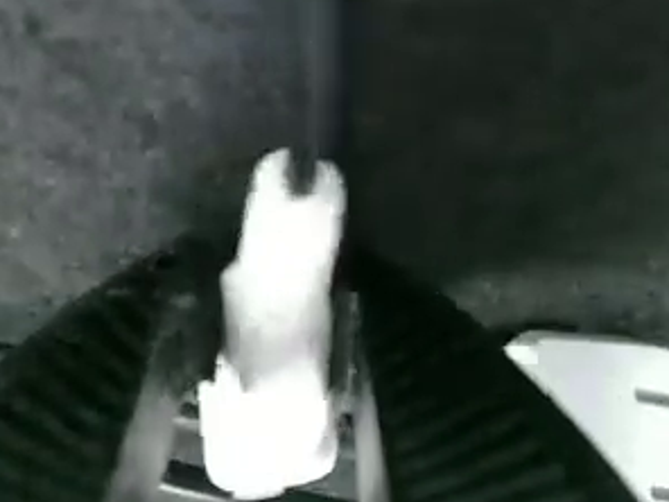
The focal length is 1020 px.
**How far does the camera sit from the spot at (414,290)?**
It's roughly 12.1 centimetres from the lens.

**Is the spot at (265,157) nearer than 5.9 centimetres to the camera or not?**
No.

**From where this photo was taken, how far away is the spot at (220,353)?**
The camera is 12.6 centimetres from the spot at (220,353).

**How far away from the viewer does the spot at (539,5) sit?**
Roughly 9.1 centimetres.

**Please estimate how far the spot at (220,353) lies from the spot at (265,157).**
About 2.8 centimetres apart.

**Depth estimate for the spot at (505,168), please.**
It's 11.2 centimetres away.

